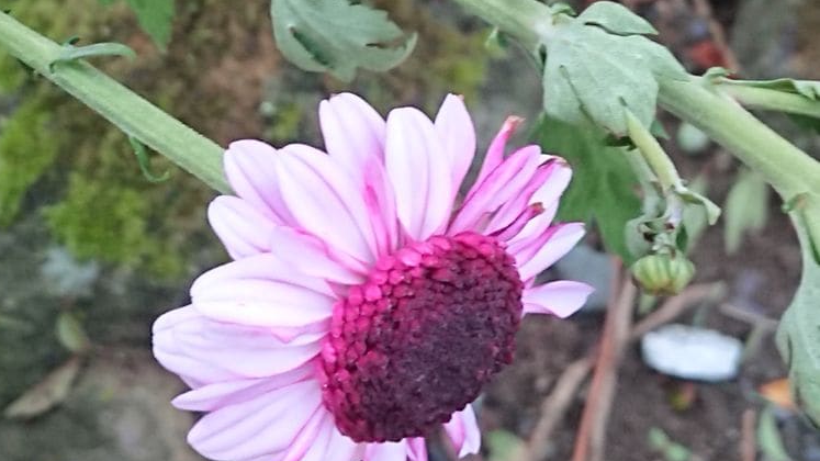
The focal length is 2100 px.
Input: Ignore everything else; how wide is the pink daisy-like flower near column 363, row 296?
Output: 5.1 centimetres
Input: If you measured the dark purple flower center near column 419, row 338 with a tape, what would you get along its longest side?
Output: 2.8 centimetres
